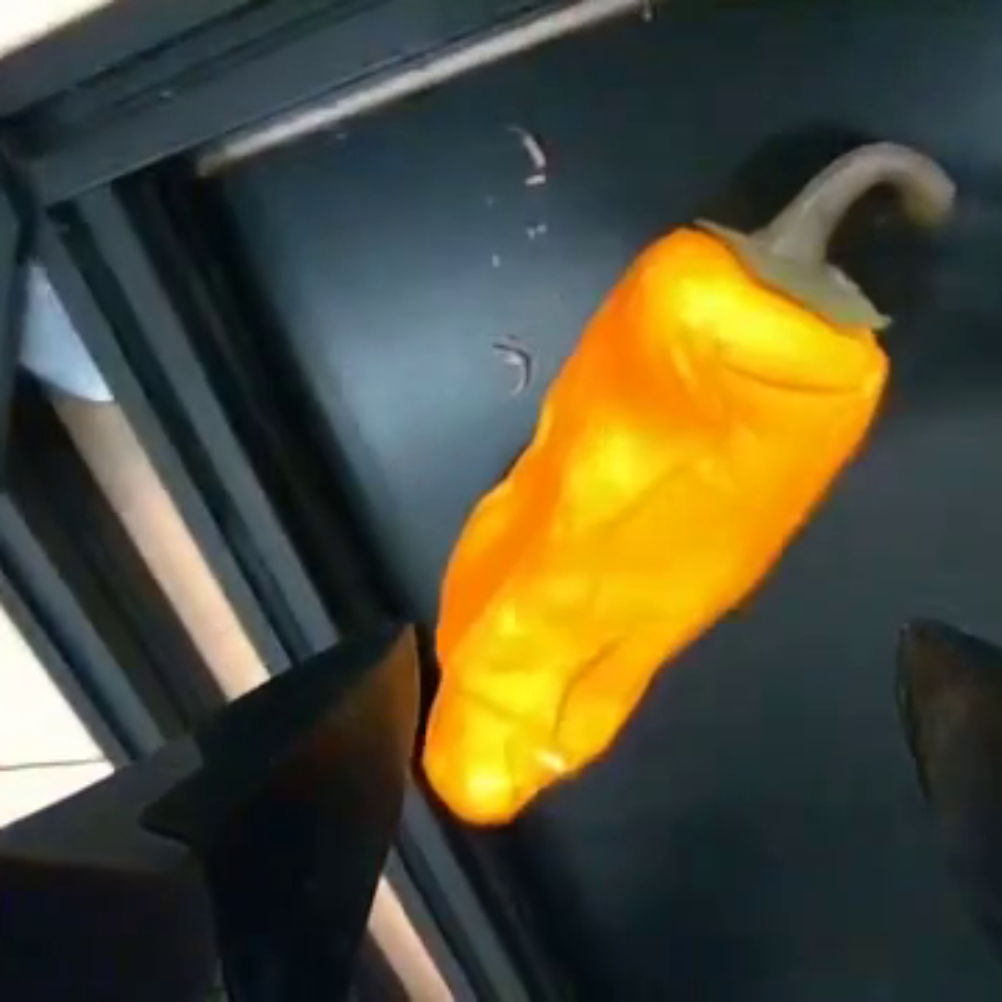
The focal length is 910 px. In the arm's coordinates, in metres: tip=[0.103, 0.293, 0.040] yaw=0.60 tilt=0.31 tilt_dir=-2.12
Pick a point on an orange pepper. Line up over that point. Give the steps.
Orange pepper: at (652, 516)
Spot straight below the gripper: (688, 614)
Gap right in the picture ≈ -0.004 m
Gap up in the picture ≈ 0.015 m
Picture right, in the arm's axes = (cos(yaw), sin(yaw)) = (cos(0.60), sin(0.60)) = (0.825, 0.565)
Picture up, in the arm's axes = (-sin(yaw), cos(yaw)) = (-0.565, 0.825)
Move = gap right × picture right + gap up × picture up = -0.004 × (0.825, 0.565) + 0.015 × (-0.565, 0.825) = (-0.012, 0.010) m
Goal = tip + move = (0.103, 0.293) + (-0.012, 0.010) = (0.091, 0.303) m
Length of the move = √((-0.012)² + 0.010²) = 0.016 m
Lined up before moving (within 0.02 m)? 0.016 < 0.02, so yes
